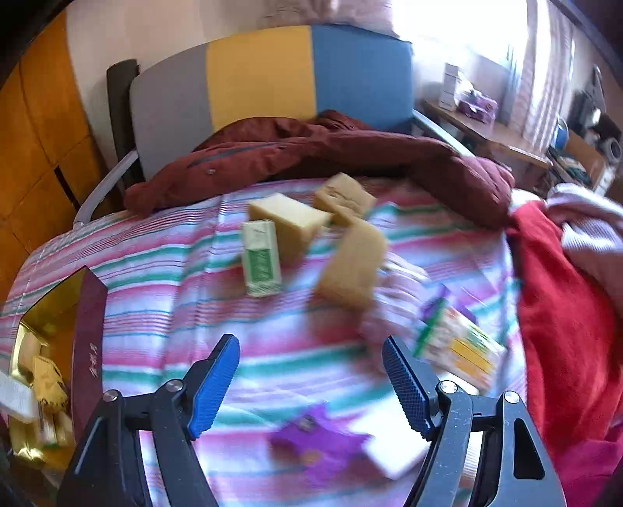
**Question:** what is the distance from camera to the green-and-white box at (261, 257) minus the distance to the white box at (393, 440)
A: 0.045 metres B: 0.350 metres C: 0.090 metres D: 0.177 metres
**Answer:** C: 0.090 metres

**Question:** Is the separation between the surface at (231, 346) and the camera under 0.05 metres?
A: Yes B: No
**Answer:** B: No

**Question:** the striped cloth at (163, 281) vs the colourful packet at (460, 343), which is further away
A: the striped cloth B: the colourful packet
**Answer:** A: the striped cloth

**Question:** Estimate how far from the lens the purple packet at (319, 440) is.
A: 0.066 metres B: 0.094 metres C: 0.134 metres
**Answer:** C: 0.134 metres

**Question:** I'd like to know the distance between the white box at (393, 440) and the green-and-white box at (261, 257).
A: 0.052 metres B: 0.192 metres C: 0.100 metres D: 0.369 metres
**Answer:** B: 0.192 metres

